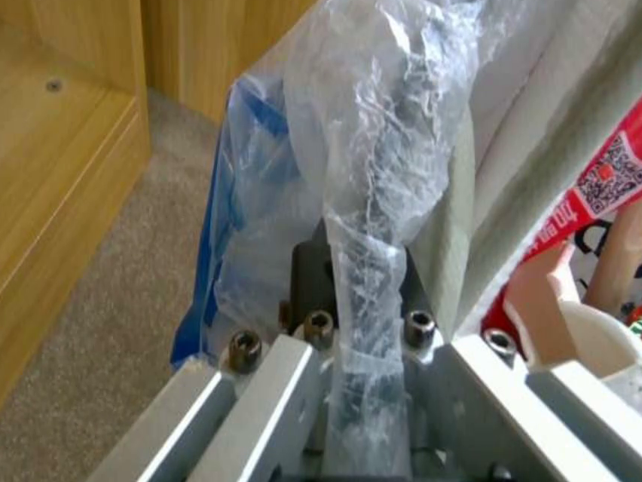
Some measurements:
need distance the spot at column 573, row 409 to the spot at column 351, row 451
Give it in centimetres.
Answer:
4.8
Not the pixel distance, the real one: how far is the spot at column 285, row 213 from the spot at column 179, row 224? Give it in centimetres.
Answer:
33.6
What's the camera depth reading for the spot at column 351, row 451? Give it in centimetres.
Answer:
9.0
